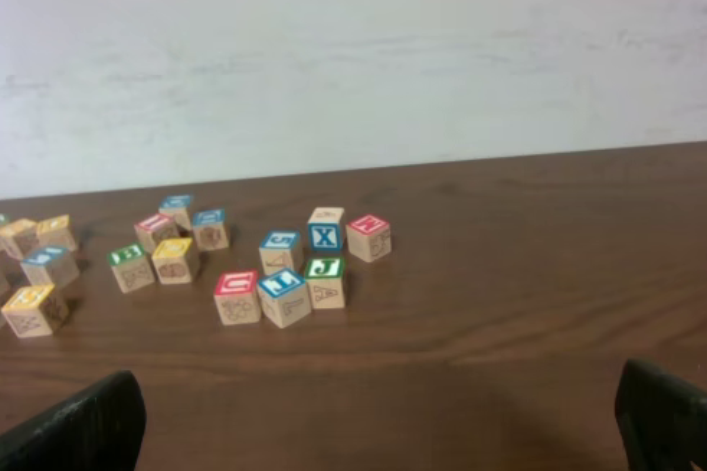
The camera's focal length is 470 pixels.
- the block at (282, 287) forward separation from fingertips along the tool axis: 23.9 centimetres
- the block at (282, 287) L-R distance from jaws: 6.8 centimetres to the left
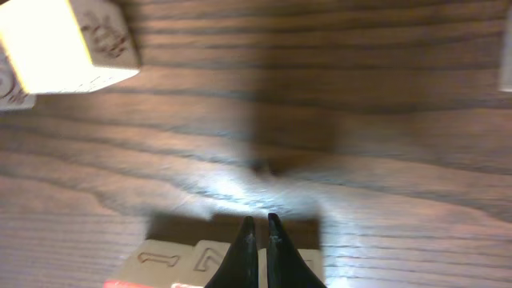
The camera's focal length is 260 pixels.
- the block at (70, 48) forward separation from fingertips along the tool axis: 2.0 centimetres
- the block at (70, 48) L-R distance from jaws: 6.2 centimetres to the left
